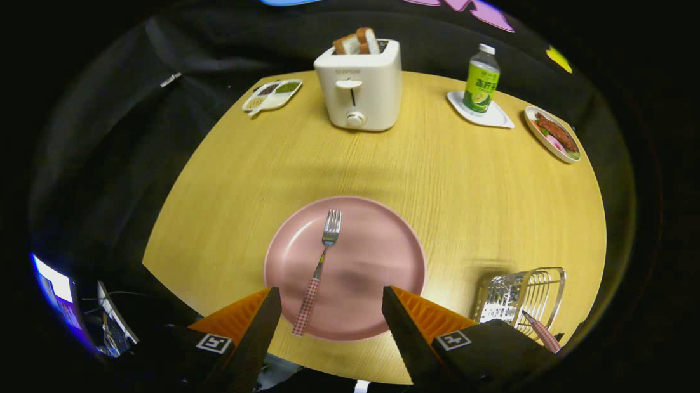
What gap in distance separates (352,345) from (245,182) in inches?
13.70

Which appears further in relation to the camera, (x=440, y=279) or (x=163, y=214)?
(x=163, y=214)

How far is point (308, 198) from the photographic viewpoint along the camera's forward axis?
311 mm

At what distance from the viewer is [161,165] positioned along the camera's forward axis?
60.2cm

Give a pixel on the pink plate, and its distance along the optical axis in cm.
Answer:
[366,230], 26.8 cm

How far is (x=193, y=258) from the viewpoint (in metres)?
0.276

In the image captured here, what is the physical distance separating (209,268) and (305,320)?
196 millimetres

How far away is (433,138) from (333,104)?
0.189 metres

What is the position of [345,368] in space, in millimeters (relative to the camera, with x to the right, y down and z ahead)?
(2, 251, 176)

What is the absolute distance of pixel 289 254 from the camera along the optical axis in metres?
0.261

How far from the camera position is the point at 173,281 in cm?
25.3

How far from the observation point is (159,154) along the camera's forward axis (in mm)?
584

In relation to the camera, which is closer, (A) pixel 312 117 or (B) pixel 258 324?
(B) pixel 258 324

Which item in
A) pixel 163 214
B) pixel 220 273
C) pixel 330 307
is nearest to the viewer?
pixel 330 307

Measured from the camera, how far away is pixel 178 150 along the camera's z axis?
676mm

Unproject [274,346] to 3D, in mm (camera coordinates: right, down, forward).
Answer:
(-99, 235, 199)

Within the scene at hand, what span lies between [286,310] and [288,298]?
2.0 centimetres

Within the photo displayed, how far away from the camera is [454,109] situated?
1.303 feet
